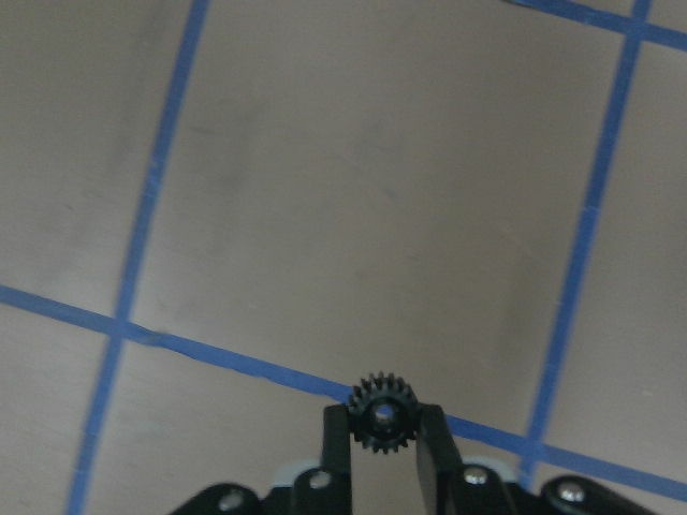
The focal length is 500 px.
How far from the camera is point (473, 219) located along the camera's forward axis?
276 mm

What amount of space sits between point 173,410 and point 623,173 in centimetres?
28.4

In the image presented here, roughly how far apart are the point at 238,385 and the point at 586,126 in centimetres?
24.1

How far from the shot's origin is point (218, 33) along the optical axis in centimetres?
27.9

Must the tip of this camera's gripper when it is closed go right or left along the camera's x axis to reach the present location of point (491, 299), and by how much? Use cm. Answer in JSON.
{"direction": "right", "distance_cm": 6.9}

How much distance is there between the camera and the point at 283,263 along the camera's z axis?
280mm

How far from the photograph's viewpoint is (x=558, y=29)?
0.27 meters

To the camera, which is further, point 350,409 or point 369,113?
point 369,113

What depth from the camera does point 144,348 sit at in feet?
0.93

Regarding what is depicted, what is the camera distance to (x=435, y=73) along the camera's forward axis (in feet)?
0.90

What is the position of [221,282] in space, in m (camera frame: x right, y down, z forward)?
(-0.069, 0.013, 0.282)

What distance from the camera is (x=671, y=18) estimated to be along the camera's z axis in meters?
0.27

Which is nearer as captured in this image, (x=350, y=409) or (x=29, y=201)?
(x=350, y=409)

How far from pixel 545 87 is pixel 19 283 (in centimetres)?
31.7

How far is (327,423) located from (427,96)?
19.6 centimetres

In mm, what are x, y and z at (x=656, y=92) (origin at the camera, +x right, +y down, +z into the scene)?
(170, -91, 270)

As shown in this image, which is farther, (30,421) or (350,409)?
(30,421)

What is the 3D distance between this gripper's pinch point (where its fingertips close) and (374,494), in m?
0.14

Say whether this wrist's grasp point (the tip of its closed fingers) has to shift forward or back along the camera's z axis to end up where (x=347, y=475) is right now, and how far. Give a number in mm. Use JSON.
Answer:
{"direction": "back", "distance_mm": 43}

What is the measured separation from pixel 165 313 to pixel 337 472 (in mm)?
194

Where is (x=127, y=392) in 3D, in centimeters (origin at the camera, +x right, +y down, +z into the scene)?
(-12.5, 7.6, 28.5)

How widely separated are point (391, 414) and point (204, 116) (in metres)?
0.20

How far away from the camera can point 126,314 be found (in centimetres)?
28.4

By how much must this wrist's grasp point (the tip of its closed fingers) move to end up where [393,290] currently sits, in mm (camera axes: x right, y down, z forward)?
(15, -41, 118)

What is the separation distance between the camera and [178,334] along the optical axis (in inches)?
11.16
